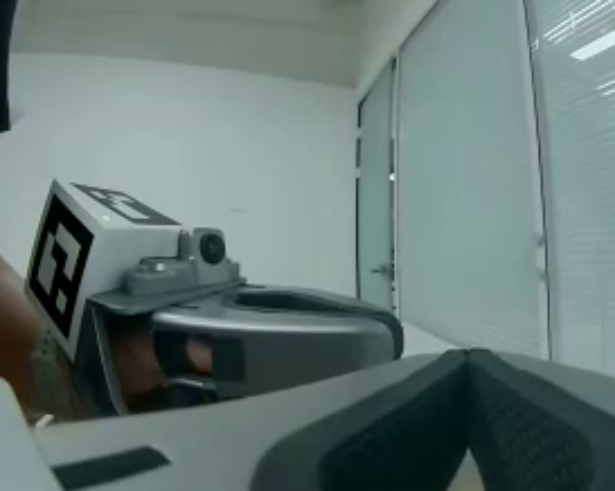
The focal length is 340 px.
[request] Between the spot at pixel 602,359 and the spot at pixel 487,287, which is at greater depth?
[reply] The spot at pixel 487,287
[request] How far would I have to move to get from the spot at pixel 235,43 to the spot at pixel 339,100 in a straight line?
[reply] About 1.05 metres
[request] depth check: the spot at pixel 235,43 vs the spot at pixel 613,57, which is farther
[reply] The spot at pixel 235,43
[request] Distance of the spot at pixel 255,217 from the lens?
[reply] About 2.90 metres
